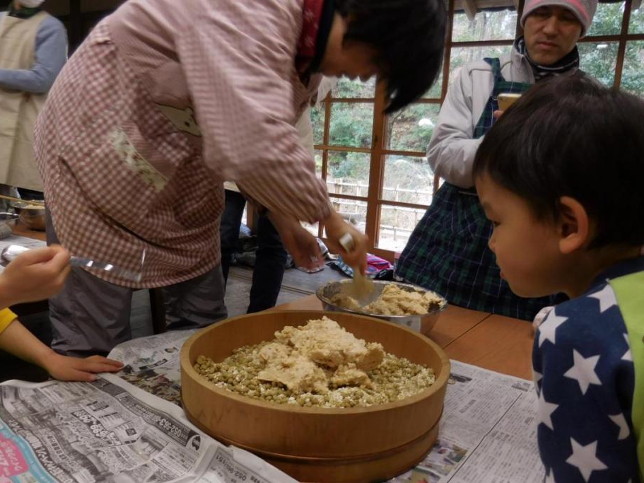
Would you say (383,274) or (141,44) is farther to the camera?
(383,274)

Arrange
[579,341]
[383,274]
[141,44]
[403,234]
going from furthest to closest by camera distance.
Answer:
[403,234] > [383,274] > [141,44] > [579,341]

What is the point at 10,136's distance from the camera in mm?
2219

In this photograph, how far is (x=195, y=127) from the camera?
995mm

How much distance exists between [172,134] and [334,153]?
11.1ft

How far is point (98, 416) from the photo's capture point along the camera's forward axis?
76cm

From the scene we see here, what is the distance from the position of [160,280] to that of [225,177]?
1.51 ft

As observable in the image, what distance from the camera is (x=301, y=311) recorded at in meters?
1.02

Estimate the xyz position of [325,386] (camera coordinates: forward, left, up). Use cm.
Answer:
(77, -1, -22)

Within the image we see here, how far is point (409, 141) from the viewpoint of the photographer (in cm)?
391

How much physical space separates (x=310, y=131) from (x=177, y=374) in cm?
141

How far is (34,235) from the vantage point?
207 centimetres

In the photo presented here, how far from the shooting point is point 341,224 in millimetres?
915

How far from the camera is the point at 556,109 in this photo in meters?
0.55

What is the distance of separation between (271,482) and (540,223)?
1.44 feet

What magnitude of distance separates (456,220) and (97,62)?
0.98m

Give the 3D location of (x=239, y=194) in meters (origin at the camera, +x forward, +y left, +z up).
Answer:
(2.23, 0.35, 0.20)

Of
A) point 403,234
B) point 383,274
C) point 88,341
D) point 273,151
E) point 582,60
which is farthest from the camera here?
point 403,234

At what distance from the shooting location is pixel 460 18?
3580 millimetres

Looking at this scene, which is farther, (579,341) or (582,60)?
(582,60)

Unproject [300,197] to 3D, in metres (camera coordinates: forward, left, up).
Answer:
(0.79, 0.03, 0.07)

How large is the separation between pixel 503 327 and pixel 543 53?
0.75 m

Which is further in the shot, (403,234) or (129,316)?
(403,234)
